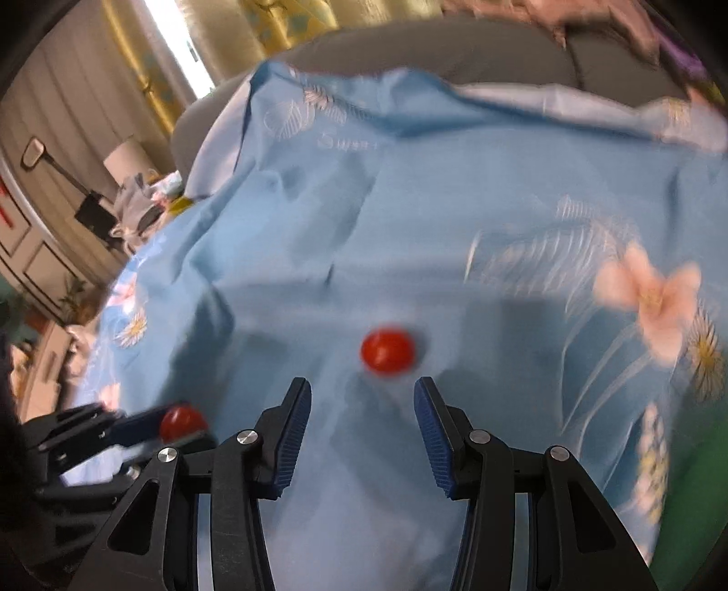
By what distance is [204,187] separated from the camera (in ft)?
1.421

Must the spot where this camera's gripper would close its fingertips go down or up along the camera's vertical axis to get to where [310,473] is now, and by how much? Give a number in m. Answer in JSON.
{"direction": "down", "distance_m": 0.050}

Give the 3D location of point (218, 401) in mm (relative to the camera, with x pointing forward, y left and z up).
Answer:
(173, 102, -63)

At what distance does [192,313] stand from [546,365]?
0.235 meters

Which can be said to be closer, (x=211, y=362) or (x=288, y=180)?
(x=211, y=362)

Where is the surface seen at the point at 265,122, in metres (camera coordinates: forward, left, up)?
(0.328, 0.142, 0.279)

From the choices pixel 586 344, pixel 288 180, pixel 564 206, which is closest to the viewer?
pixel 586 344

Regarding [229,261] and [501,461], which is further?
[229,261]

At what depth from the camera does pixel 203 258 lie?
26.4cm

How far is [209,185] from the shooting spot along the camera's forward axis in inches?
16.95

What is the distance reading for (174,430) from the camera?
11.4 centimetres

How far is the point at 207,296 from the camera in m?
0.195

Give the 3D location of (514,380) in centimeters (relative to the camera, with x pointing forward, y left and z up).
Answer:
(12.5, -7.7, -3.5)

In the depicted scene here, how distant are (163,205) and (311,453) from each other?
63.9 cm

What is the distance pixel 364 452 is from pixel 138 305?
0.336 metres

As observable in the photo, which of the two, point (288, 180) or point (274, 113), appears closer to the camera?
point (288, 180)

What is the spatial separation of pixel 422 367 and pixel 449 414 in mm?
58

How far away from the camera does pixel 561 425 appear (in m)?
0.103

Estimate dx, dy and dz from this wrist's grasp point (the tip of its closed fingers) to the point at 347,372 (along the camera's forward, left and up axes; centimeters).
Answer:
(3.0, 1.0, 0.2)

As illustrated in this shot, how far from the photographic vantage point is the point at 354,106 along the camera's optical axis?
0.295 metres

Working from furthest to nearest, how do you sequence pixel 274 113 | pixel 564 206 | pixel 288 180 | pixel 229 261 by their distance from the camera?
1. pixel 274 113
2. pixel 288 180
3. pixel 229 261
4. pixel 564 206

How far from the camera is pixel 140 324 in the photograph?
25.5 centimetres

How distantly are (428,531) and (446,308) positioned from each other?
118 millimetres

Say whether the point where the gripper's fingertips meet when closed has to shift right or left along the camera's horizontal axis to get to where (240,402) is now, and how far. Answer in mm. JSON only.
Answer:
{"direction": "left", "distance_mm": 82}

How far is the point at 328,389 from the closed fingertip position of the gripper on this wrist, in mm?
35

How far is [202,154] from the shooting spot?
383 millimetres

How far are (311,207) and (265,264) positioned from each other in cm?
6.2
